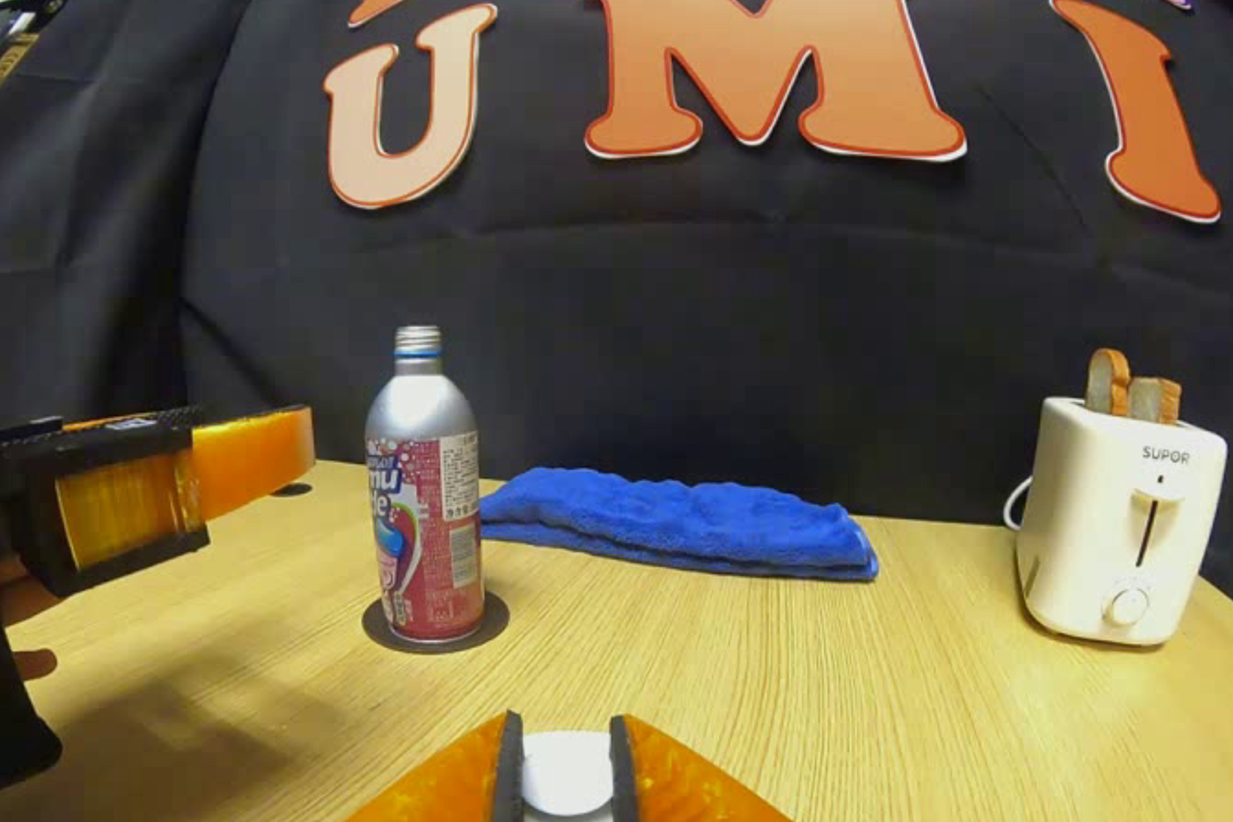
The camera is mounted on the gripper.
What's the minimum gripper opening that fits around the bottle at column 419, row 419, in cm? 6.1 cm.
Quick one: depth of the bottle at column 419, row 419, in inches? 12.0 in.
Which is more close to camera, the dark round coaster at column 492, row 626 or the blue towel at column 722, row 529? The dark round coaster.
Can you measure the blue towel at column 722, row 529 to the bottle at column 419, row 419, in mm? 278 mm.
